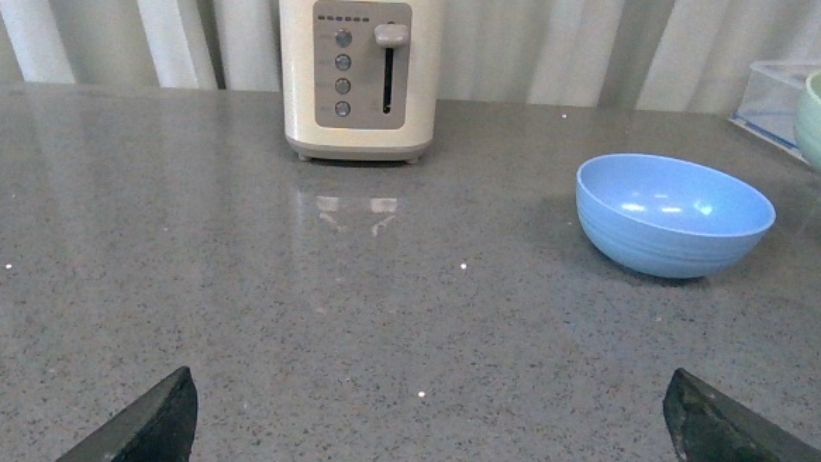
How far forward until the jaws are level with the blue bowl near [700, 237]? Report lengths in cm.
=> Only counting the approach direction, the blue bowl near [700, 237] is forward of the fingertip plane by 23.6 cm.
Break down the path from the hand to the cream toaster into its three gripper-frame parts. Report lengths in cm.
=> The move that takes the tool tip to the cream toaster, in its own frame, is 1.6 cm left, 2.4 cm up and 44.1 cm forward.
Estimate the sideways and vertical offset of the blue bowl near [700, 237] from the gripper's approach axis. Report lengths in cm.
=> In the gripper's own frame, pointing the fingers straight at the blue bowl near [700, 237] calls for a shift of 19.8 cm right and 8.8 cm down.
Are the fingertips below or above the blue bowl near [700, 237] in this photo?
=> The fingertips appear below the blue bowl near [700, 237] in the photo.
